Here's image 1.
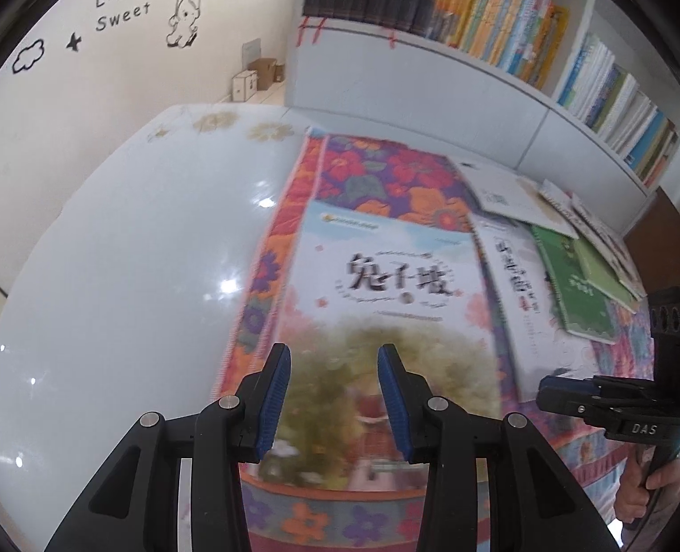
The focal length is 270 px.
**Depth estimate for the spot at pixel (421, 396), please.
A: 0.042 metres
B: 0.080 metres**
B

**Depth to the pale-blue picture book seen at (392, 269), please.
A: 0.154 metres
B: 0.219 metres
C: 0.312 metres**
B

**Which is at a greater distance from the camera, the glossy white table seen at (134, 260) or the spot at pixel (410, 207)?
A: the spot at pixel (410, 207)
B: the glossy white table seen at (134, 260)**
A

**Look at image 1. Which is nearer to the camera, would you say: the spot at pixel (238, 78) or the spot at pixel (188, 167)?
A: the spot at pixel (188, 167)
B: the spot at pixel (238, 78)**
A

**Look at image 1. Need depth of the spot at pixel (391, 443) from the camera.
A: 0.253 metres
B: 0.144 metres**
B

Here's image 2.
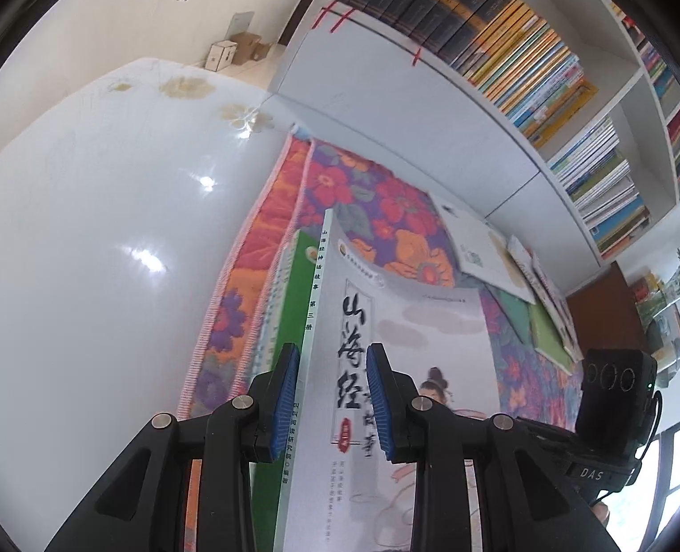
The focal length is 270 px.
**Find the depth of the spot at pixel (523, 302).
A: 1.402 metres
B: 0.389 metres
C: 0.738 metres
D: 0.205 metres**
B

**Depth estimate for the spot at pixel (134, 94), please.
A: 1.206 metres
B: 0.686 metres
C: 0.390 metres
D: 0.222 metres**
D

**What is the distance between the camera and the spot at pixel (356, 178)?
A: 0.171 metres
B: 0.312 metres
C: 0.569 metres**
B

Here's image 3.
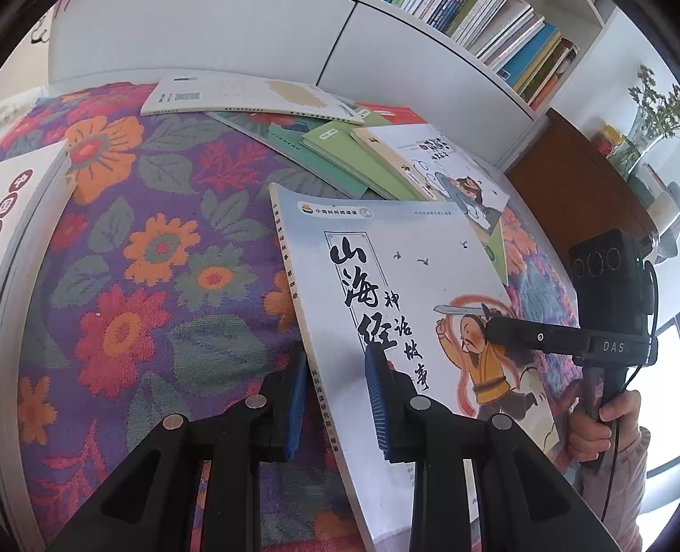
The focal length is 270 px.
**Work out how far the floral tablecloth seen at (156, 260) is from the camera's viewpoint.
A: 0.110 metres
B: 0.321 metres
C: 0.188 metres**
A

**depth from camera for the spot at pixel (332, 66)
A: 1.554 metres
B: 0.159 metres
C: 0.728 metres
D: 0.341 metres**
D

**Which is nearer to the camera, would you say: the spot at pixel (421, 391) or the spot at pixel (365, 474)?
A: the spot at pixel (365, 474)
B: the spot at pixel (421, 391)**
A

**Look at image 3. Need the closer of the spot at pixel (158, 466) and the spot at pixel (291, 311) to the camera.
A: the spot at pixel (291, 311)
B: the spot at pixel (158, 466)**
B

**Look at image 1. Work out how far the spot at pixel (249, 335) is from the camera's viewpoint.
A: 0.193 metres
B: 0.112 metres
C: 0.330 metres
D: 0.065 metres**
A

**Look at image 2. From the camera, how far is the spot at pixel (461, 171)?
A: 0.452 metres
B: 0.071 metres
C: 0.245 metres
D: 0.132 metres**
A

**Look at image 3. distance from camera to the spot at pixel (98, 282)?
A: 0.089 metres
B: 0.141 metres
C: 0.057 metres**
A

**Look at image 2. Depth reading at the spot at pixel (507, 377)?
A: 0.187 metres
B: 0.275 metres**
B

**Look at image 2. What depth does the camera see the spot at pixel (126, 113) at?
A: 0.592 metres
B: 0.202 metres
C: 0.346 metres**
B

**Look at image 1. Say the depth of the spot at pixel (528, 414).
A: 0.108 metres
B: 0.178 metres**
B

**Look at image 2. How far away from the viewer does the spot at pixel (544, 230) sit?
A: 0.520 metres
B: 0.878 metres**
A

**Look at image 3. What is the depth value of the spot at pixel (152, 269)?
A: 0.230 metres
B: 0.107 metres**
B

